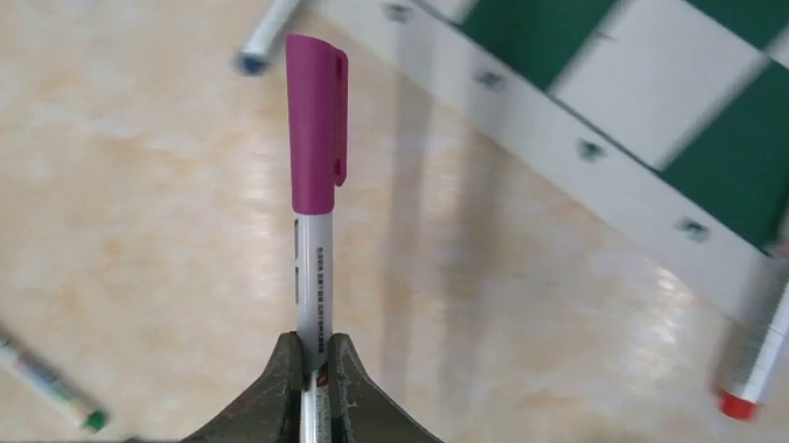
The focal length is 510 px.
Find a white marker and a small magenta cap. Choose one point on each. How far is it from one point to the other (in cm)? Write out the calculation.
White marker: pixel (252, 57), depth: about 17.5 cm
Small magenta cap: pixel (314, 60), depth: about 11.2 cm
Offset in the image plane: about 3.6 cm
Depth offset = 17.5 - 11.2 = 6.3 cm
Straight-line distance = sqrt(offset in the image plane^2 + depth offset^2) = sqrt(3.6^2 + 6.3^2) = 7.3 cm
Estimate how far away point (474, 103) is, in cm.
15.9
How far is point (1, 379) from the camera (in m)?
0.311
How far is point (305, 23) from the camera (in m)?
0.173
